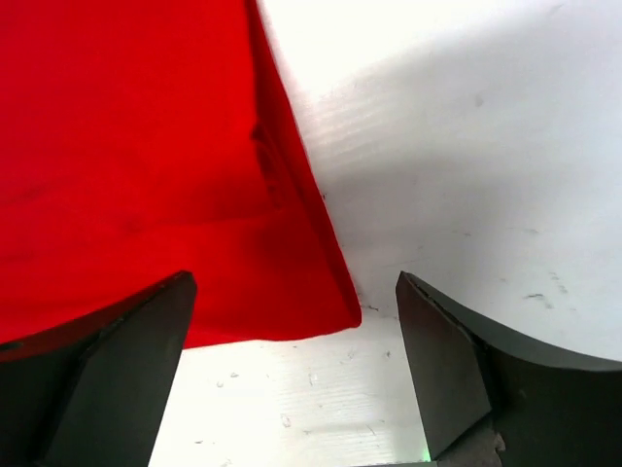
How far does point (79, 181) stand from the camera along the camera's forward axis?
190 millimetres

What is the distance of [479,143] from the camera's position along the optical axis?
0.160 metres

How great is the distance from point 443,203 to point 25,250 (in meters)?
0.233

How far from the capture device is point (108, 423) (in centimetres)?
8.8

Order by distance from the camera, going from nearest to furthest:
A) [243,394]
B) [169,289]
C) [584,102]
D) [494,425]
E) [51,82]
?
[494,425] < [169,289] < [584,102] < [51,82] < [243,394]

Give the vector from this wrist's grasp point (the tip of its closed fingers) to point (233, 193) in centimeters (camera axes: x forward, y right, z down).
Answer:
(3.1, -3.0, -3.8)

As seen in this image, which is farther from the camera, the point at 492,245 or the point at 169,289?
the point at 492,245

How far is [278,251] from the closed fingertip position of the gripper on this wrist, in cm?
4.4

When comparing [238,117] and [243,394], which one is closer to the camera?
[238,117]

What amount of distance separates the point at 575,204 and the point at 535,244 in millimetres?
24

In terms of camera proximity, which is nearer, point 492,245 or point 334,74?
point 334,74

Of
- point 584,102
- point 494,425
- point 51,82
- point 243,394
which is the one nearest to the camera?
point 494,425

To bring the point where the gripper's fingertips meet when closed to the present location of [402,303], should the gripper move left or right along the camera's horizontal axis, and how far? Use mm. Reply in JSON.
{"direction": "right", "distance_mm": 42}

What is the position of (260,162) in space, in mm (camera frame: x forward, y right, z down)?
(172, -23, -34)

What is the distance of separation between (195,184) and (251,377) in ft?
0.441

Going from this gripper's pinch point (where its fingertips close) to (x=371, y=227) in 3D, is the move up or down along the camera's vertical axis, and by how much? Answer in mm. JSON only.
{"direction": "up", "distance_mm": 22}

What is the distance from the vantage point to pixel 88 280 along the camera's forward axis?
0.224 meters

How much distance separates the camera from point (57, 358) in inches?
2.76

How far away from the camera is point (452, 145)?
16.2 cm

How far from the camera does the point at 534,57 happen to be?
143 mm

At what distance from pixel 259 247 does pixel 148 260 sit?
0.067 meters

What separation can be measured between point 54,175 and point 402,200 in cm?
17.3

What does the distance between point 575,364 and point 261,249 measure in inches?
5.79

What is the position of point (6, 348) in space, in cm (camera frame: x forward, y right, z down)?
(7.4, -6.0, 2.1)

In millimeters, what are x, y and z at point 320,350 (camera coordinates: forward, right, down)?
(228, 5, 67)

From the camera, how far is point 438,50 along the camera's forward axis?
0.477 feet

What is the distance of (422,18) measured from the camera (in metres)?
0.141
